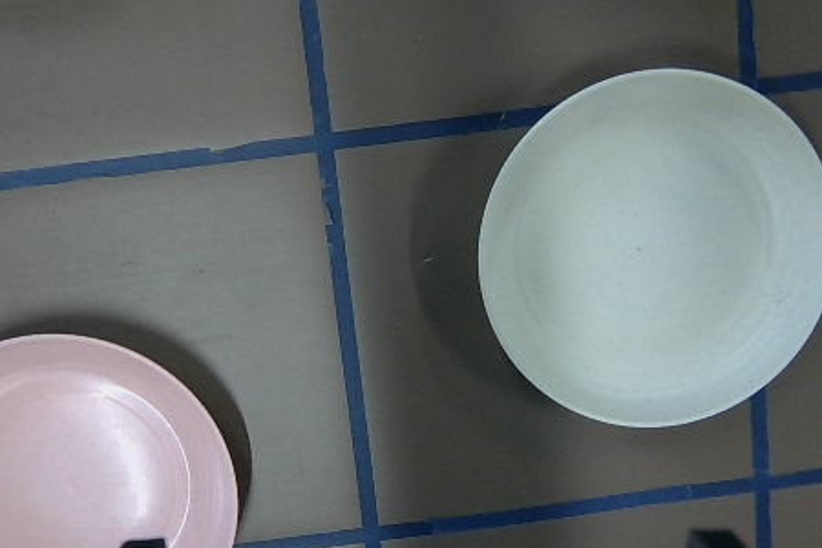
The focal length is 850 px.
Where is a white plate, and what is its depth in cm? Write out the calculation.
Position in the image: (662, 220)
Endpoints: (657, 70), (657, 424)
Span in the image = 424 - 70 = 354 px
True span ≈ 20.3 cm
Distance from the camera = focal length * true span / span in the image = 850 * 20.3 / 354 = 48.7 cm
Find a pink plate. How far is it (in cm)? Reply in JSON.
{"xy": [52, 448], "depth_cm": 50.3}
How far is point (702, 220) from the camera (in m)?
0.487
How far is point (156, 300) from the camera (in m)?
0.494
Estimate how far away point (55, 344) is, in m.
0.477
